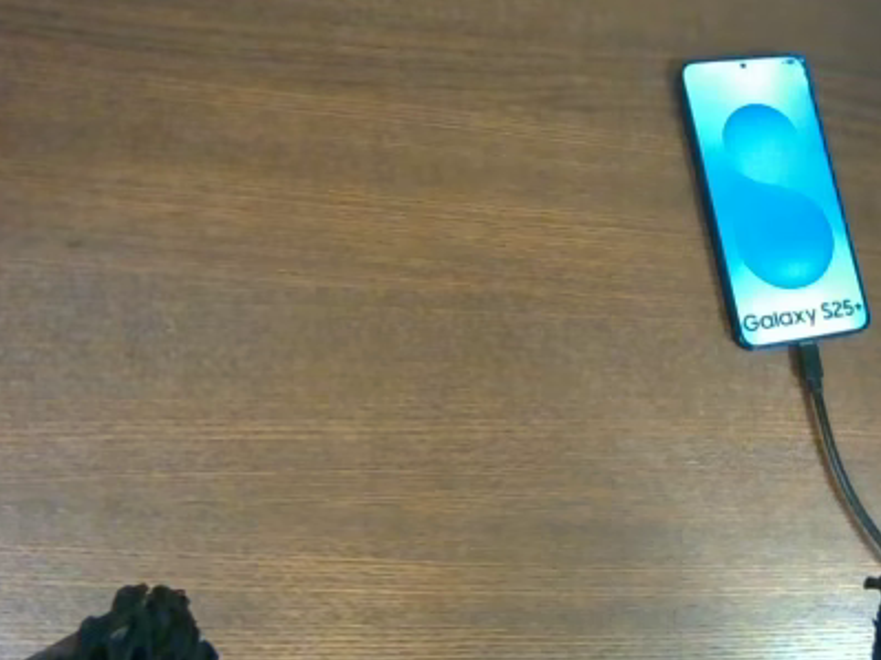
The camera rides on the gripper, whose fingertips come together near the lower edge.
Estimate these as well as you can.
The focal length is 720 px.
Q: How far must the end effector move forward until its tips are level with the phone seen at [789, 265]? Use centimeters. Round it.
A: 29
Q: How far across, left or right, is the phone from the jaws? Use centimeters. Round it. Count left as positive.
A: -13
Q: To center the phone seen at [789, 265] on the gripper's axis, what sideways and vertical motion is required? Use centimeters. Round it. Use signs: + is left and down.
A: [-13, 4]
